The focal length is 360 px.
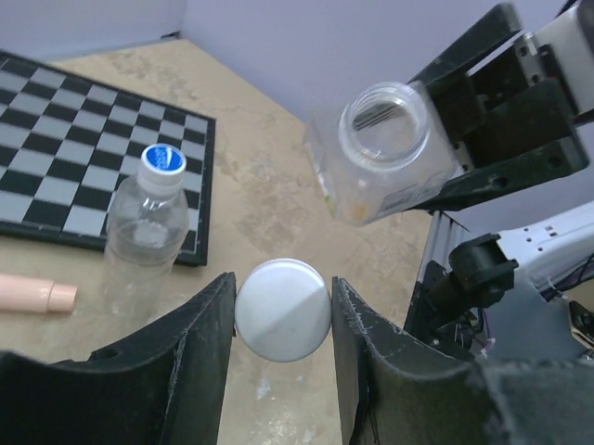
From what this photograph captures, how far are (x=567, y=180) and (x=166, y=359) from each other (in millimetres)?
836

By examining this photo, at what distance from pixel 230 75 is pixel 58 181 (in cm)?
50.5

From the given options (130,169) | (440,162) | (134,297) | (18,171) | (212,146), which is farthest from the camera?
(212,146)

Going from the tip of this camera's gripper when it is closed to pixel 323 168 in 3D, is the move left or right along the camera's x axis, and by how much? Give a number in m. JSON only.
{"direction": "right", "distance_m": 0.020}

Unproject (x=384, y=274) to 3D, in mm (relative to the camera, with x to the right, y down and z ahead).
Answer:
(137, 83, 607)

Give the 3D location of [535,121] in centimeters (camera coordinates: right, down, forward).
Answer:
(15.2, -6.8, 23.4)

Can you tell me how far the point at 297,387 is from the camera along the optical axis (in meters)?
0.411

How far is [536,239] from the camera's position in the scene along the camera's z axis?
1.594ft

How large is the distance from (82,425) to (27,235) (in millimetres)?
404

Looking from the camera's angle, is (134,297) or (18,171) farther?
(18,171)

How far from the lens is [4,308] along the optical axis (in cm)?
32.0

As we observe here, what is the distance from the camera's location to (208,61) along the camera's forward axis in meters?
0.810

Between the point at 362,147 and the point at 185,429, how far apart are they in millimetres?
130

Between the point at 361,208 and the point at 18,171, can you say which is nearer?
the point at 361,208

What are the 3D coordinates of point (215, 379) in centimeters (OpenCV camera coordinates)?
(-2.7, 4.8, 11.2)

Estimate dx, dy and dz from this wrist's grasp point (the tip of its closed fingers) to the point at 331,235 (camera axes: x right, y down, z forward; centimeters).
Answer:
(5.7, -0.7, 46.3)

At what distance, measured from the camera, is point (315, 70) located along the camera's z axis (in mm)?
780

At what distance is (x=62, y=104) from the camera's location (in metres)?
0.500

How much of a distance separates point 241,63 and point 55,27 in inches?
14.57

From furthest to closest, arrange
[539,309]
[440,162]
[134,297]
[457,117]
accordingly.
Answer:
[539,309] > [134,297] > [457,117] > [440,162]

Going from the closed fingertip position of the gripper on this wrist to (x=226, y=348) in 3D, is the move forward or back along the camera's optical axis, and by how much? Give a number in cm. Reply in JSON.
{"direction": "back", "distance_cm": 1.8}

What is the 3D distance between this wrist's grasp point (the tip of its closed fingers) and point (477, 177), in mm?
171

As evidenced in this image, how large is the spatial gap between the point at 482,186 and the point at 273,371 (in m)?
0.298

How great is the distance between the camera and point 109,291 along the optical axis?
34.6cm

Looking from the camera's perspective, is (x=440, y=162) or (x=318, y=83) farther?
(x=318, y=83)

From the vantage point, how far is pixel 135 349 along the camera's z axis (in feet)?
0.252

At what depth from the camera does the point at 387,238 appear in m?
0.678
